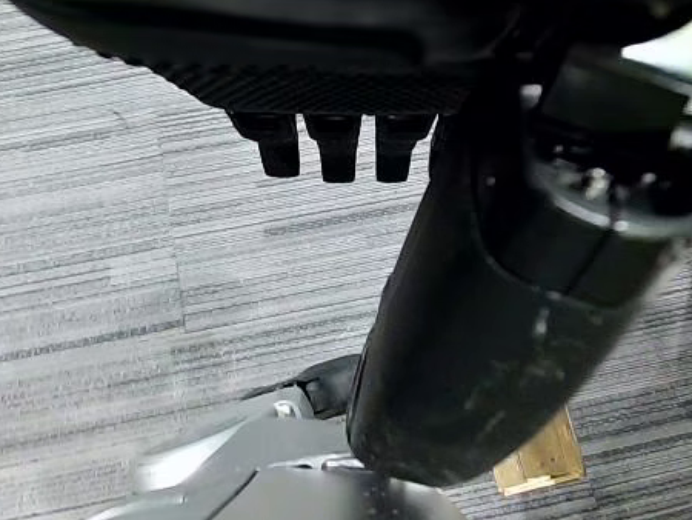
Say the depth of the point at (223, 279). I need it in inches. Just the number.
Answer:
25.7
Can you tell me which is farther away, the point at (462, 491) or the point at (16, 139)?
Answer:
point at (16, 139)
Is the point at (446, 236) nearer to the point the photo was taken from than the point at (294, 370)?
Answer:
Yes.
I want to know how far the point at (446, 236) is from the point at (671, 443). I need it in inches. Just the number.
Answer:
28.4
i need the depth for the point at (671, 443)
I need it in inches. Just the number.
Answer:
23.5
